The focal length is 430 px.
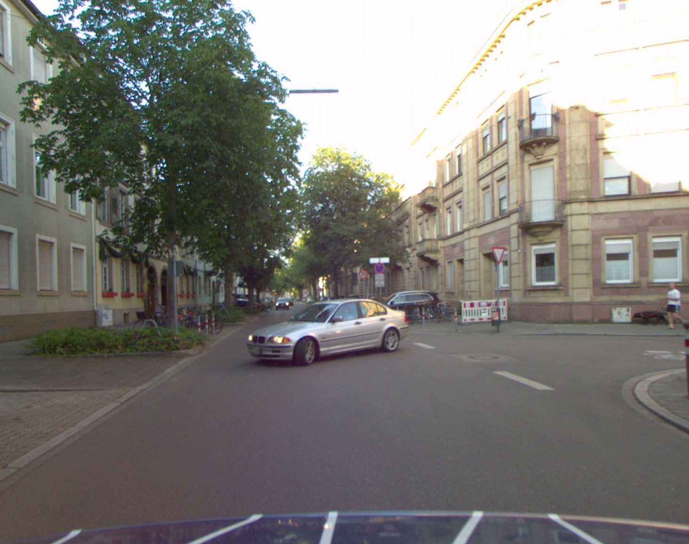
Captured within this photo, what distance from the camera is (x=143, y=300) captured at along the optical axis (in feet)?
87.4

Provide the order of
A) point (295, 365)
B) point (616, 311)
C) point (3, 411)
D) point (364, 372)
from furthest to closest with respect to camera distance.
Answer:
1. point (616, 311)
2. point (295, 365)
3. point (364, 372)
4. point (3, 411)

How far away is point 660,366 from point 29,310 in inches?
743

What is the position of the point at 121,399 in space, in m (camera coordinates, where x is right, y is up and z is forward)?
(-3.81, -2.18, 7.11)

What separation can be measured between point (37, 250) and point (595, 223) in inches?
862

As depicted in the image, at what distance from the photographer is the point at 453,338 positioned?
15.8 m

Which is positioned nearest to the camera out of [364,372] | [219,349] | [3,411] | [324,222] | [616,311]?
[3,411]

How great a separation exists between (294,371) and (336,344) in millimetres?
1115

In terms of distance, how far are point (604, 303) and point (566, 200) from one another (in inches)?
178

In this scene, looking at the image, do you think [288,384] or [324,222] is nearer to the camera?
[288,384]

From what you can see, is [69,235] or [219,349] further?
[69,235]

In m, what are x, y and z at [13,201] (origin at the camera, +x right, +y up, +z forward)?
(-11.21, 2.37, 14.38)

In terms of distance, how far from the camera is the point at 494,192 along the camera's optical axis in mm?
22475

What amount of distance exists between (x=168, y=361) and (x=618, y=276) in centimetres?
1754

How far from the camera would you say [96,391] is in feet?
25.1

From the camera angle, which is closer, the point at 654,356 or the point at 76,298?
the point at 654,356

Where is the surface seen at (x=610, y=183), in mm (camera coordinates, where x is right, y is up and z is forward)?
(10986, 3621, 18312)

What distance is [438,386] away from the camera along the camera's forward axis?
745 cm

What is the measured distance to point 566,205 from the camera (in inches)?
722

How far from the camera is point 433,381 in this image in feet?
25.5

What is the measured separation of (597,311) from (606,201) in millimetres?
4499

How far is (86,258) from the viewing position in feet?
63.7

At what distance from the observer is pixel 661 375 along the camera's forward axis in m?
8.29
